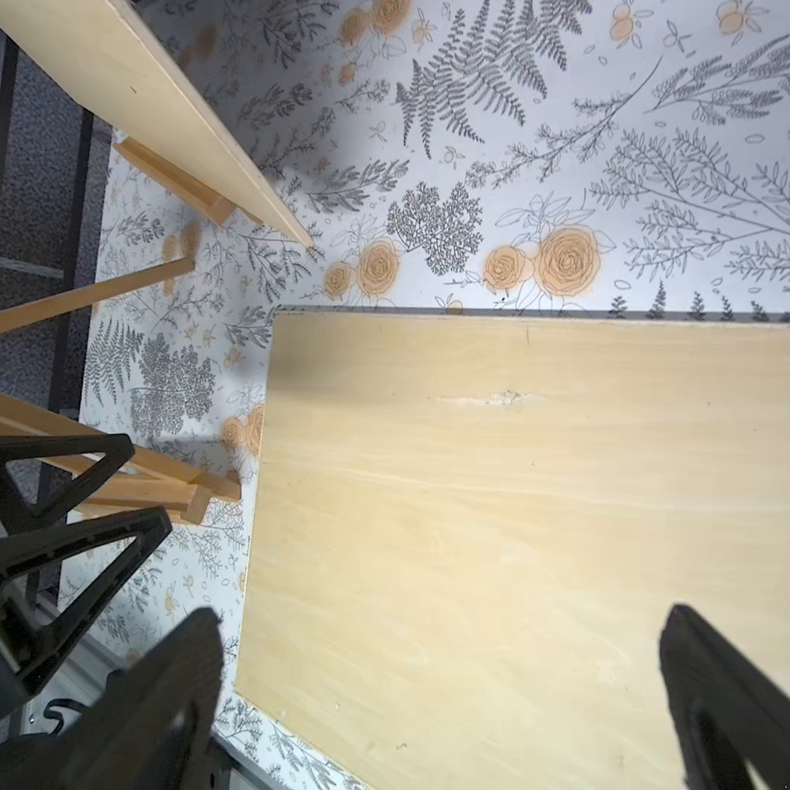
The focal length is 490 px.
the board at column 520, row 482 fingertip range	7.9 inches.
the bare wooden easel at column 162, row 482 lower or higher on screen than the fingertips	Higher.
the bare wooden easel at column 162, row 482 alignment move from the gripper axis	9.0 inches to the left / 7.1 inches down.
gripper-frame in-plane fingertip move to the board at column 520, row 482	1.9 inches to the right / 4.1 inches down.
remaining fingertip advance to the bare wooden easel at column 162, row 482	10.0 inches.
